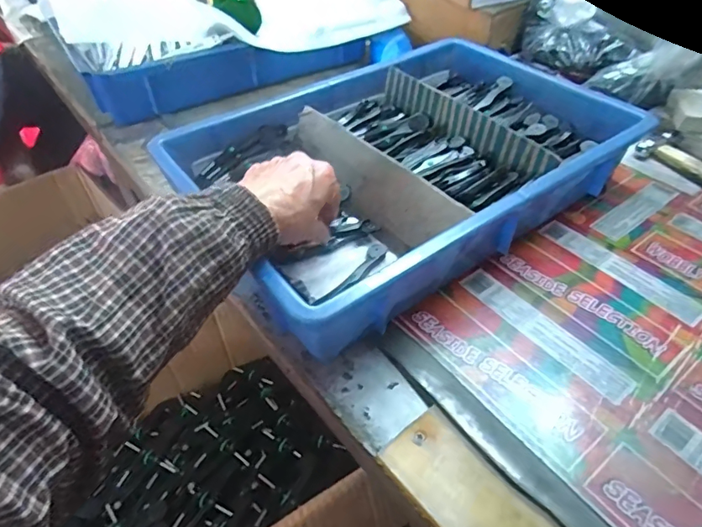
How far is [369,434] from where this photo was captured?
1.100 feet

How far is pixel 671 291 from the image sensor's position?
1.408ft

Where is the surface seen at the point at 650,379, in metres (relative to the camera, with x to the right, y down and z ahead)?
(0.227, 0.088, 0.363)

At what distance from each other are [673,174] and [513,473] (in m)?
0.45

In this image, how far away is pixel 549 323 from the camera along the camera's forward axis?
1.303 feet

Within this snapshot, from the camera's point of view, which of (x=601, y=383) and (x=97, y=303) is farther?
(x=601, y=383)

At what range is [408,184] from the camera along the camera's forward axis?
442mm

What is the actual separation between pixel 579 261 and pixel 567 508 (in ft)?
0.77

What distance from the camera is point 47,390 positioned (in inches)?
9.27

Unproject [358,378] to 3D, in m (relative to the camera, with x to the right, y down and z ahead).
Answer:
(0.006, 0.088, 0.367)

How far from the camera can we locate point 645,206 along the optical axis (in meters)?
0.52

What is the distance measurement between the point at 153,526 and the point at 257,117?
440mm

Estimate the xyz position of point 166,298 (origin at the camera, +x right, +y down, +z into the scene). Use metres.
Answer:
(-0.104, 0.020, 0.271)

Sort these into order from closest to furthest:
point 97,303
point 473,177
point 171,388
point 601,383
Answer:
point 97,303 → point 601,383 → point 473,177 → point 171,388

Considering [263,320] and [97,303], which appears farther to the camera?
[263,320]

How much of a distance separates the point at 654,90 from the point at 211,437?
69.9 centimetres

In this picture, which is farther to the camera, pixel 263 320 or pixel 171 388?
pixel 171 388

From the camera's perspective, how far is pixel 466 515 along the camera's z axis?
0.29 m

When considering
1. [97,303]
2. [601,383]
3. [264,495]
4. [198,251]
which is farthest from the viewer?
[264,495]

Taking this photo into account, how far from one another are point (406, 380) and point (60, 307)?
235 millimetres

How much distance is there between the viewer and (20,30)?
926mm

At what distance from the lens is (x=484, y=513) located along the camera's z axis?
29.4 centimetres

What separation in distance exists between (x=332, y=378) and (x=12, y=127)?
40.31 inches
